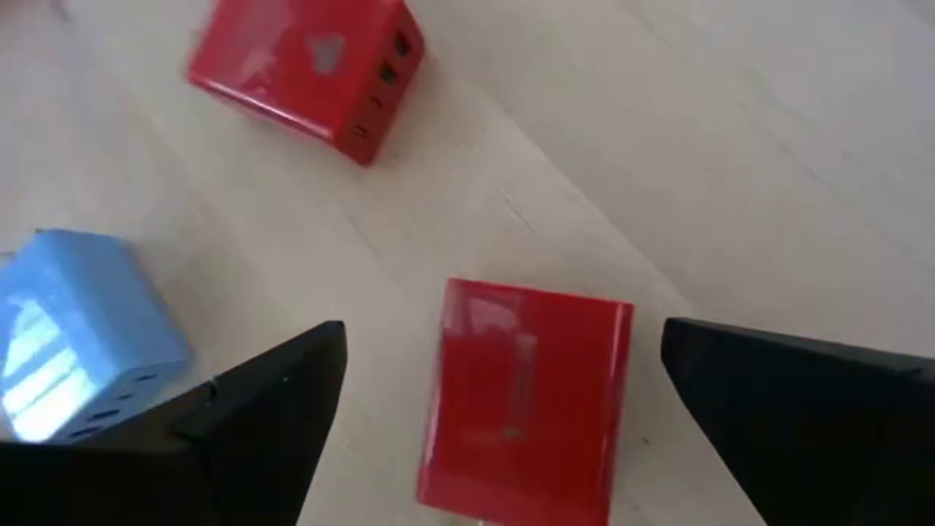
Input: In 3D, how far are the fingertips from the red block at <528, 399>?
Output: 0.014 meters
